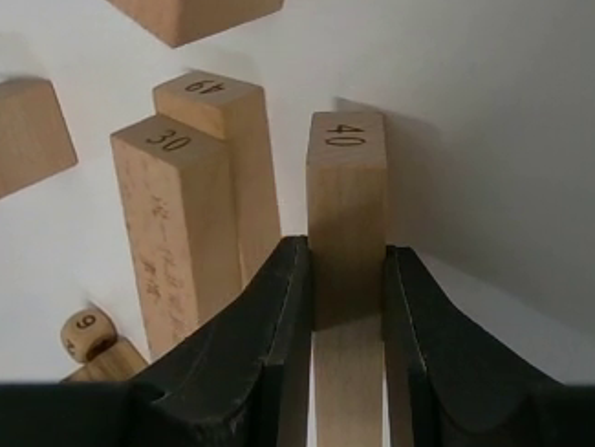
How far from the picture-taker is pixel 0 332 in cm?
39.4

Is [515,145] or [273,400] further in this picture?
[515,145]

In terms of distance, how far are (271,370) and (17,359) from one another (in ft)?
1.146

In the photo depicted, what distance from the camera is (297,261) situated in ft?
0.420

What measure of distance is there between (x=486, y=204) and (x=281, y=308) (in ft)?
0.175

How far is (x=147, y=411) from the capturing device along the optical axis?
41 millimetres

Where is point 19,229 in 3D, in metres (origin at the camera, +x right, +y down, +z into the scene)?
(-0.116, 0.002, 0.314)

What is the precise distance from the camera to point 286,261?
0.421ft

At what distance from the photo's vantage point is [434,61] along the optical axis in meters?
0.131

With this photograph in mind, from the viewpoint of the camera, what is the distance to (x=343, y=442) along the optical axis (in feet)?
0.505

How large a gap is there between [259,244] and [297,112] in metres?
0.037

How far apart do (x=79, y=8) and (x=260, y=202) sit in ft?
0.270

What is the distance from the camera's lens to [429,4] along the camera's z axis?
12.6cm

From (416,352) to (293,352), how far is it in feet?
0.048

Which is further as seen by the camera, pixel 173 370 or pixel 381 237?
pixel 381 237

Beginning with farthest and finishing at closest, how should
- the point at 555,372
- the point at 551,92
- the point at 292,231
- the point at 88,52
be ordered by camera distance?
the point at 88,52, the point at 292,231, the point at 555,372, the point at 551,92

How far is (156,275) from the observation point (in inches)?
7.15

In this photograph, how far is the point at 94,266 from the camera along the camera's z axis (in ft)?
0.908

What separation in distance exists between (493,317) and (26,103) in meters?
0.162

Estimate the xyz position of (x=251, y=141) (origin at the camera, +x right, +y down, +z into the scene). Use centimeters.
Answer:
(-1.0, -1.9, 17.0)

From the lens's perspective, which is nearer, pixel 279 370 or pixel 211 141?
pixel 279 370

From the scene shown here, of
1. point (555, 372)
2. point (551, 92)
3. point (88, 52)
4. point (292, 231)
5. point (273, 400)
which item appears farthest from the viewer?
point (88, 52)

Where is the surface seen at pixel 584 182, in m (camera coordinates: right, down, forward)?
(0.050, -0.007, 0.121)
